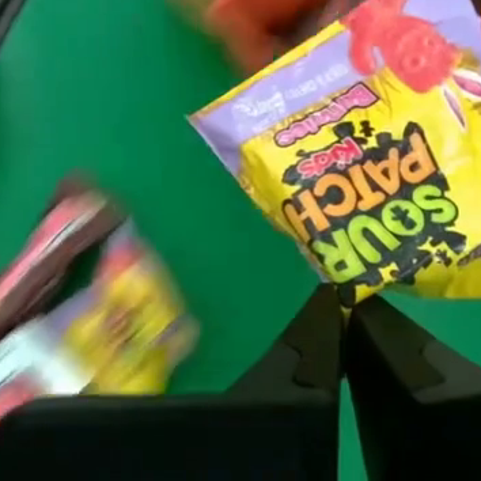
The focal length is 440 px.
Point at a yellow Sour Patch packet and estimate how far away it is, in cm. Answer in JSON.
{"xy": [366, 139], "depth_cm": 9.0}
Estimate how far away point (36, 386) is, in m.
0.199
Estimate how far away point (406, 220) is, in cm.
9.1
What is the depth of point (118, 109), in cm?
27.3
